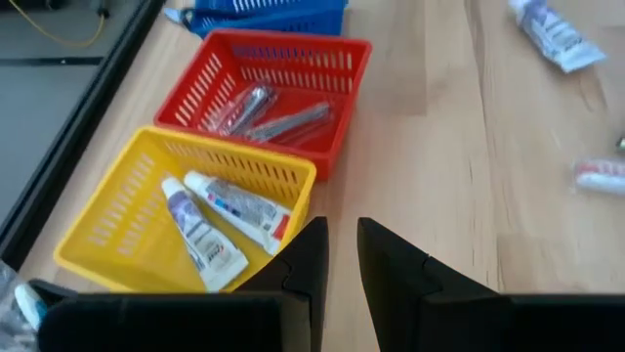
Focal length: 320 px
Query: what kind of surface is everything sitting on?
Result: a light wooden tabletop
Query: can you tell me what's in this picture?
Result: a black gripper is reaching over a wooden table with yellow, red and blue plastic baskets, some holding tubes and small wrapped items, and a few more items lie off to the right.
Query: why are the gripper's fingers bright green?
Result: they aren't green, the gripper's fingers are black.
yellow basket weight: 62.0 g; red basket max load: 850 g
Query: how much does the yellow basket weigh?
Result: the yellow basket weighs 62.0 g.
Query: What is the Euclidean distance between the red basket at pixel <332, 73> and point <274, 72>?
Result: 2.3 inches
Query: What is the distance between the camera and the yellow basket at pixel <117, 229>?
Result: 9.5 inches
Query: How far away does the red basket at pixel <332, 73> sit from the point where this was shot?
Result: 11.1 inches
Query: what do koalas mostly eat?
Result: eucalyptus leaves
